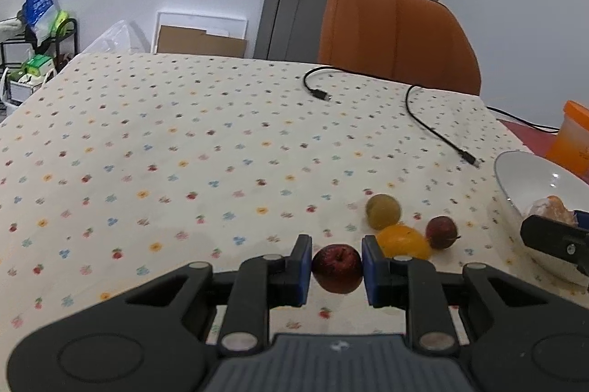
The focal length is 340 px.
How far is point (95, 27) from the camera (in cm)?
126.2
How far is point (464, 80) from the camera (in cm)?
75.4
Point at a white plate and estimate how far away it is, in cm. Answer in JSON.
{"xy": [527, 177], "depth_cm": 34.3}
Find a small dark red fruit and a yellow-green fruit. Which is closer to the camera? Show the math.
Small dark red fruit: at (336, 264), depth ≈ 12.7 cm
Yellow-green fruit: at (381, 209), depth ≈ 23.7 cm
Compare the depths: 12.7 < 23.7
Closer to the camera: small dark red fruit
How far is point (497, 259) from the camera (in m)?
0.247
